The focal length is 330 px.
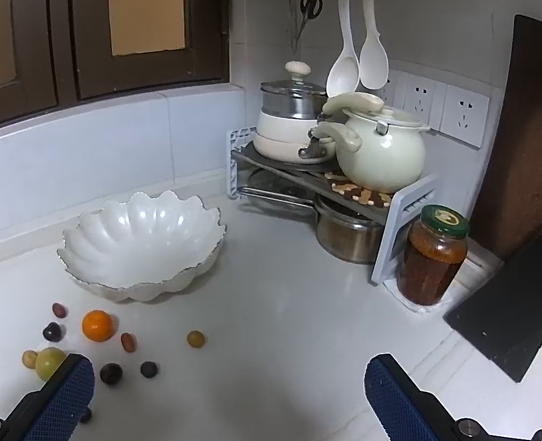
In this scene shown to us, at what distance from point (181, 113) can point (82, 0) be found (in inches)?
13.28

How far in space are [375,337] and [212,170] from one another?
0.525m

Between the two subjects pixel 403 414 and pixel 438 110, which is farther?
pixel 438 110

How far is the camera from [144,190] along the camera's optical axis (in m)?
0.688

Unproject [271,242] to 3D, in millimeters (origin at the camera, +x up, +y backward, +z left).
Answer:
(-42, -628, -1)

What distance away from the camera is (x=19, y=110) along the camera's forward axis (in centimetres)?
49.9

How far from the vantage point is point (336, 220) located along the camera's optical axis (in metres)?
0.550

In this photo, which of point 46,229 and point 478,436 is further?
point 46,229

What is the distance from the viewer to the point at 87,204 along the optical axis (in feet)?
2.018

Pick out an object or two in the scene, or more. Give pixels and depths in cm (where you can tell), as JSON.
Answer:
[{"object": "green-yellow round fruit", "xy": [50, 362]}, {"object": "knife block", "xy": [537, 286]}, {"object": "white scalloped bowl", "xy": [144, 245], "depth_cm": 58.2}, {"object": "jar", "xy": [432, 256], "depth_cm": 44.7}]

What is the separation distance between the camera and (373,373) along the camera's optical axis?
10.1 centimetres

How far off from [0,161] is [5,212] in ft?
0.352

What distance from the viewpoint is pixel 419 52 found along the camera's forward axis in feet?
1.686

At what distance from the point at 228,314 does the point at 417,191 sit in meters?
0.342

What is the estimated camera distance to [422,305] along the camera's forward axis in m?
0.492

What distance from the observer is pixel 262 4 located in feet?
2.095

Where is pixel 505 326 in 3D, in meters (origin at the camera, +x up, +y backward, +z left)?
(-0.140, -0.377, -0.349)

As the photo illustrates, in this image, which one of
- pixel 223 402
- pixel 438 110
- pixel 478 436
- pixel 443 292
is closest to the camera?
pixel 478 436
